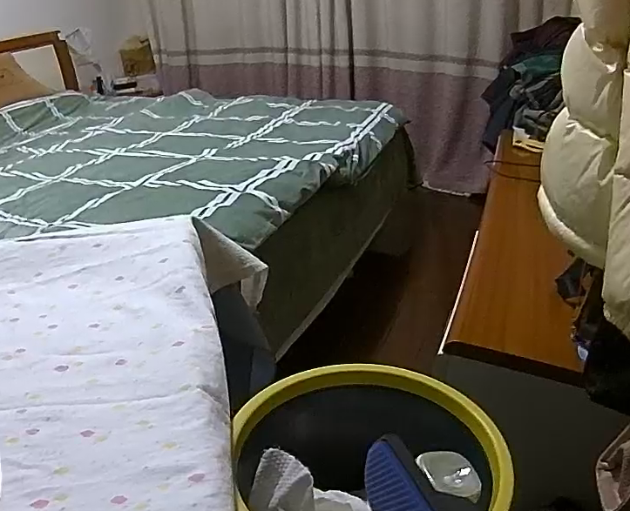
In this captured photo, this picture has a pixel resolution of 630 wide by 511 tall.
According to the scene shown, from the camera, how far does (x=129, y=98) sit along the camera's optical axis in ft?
8.844

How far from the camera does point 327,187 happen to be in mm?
1479

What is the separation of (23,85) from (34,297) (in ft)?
8.460

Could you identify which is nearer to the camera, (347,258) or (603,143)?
(603,143)

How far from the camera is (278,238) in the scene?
122.7cm

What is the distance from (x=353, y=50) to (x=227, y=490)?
3.049 m

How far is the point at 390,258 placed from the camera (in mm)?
2378

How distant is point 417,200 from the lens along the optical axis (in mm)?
2908

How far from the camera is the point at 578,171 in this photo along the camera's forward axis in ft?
1.543

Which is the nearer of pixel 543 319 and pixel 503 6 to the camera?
pixel 543 319

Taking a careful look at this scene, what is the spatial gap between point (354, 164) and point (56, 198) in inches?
35.25

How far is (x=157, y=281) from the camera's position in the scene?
1.716 feet

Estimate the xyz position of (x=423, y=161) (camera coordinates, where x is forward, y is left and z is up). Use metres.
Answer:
(3.057, -0.648, 0.545)

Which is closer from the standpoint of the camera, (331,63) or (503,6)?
(503,6)

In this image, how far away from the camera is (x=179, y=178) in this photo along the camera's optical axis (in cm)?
137.7

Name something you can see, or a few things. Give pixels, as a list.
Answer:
- yellow-rimmed bin [369, 483]

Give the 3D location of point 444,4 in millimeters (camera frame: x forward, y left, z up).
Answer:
(2718, -793, 1386)

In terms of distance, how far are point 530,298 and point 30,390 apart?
2.592 ft
